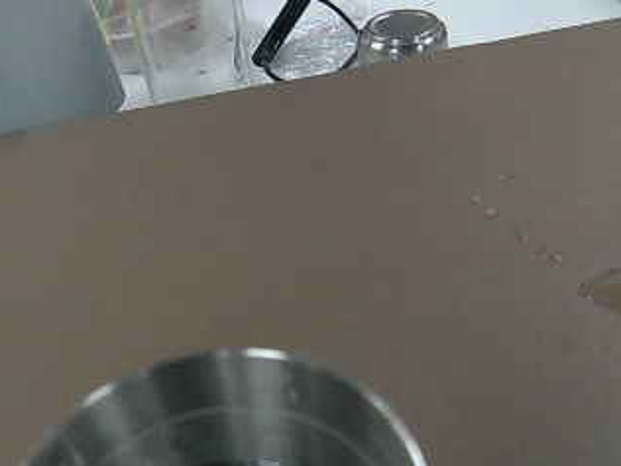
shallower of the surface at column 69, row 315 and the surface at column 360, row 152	The surface at column 69, row 315.
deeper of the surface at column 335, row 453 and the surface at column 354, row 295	The surface at column 354, row 295.
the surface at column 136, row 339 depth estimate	29.6 cm.
